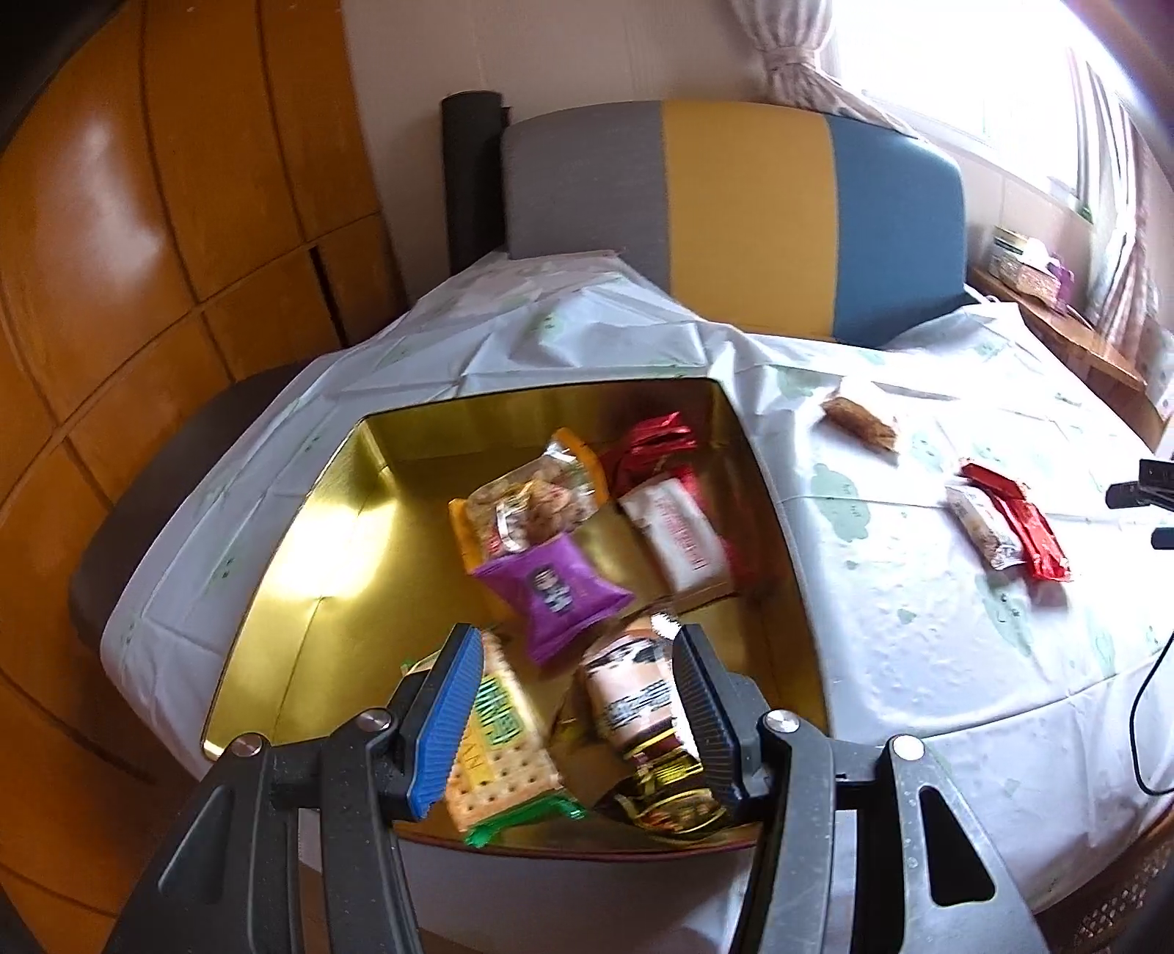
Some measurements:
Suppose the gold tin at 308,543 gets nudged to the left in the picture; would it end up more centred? no
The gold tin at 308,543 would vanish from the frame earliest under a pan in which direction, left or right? right
